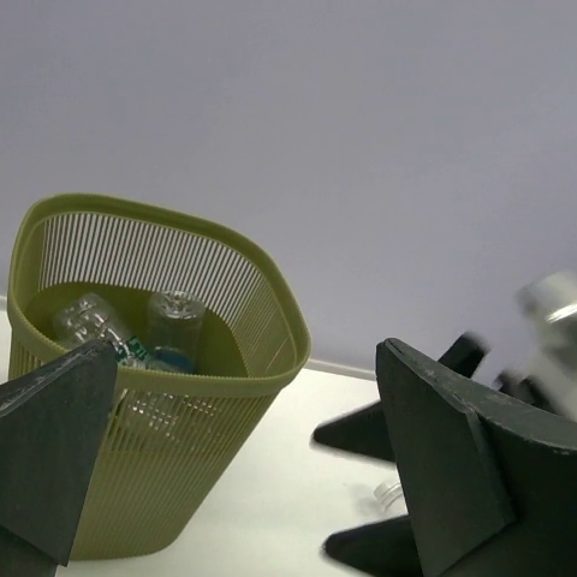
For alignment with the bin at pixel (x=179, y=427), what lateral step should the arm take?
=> 5.8 cm left or so.
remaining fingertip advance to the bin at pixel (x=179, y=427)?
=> About 6.6 cm along the axis.
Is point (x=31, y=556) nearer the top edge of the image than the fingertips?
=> No.
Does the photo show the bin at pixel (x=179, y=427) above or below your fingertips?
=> The bin at pixel (x=179, y=427) appears below the fingertips in the photo.
